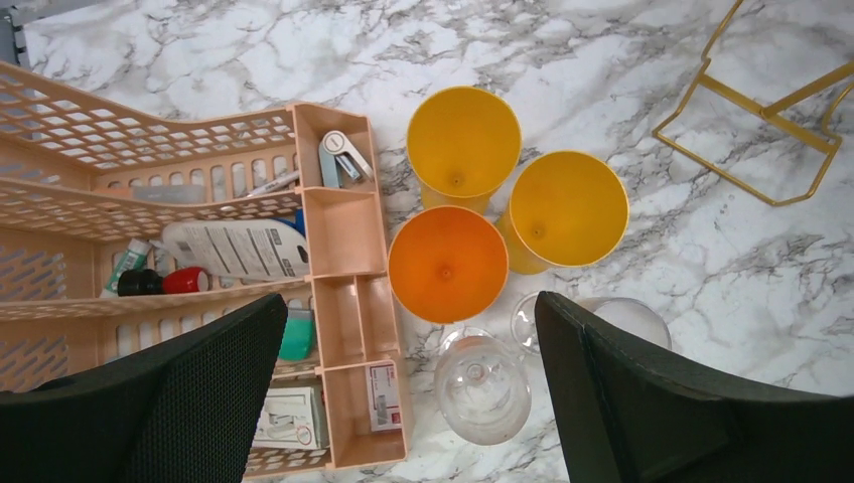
Query: To get the peach organizer seen at <81, 145> centred in the shot as soon as possible, should the camera turn left or right?
A: left
B: right
Result: A
Query: Which direction, right or left, would a camera pan that heads toward the peach organizer seen at <81, 145>?
A: left
B: right
Result: A
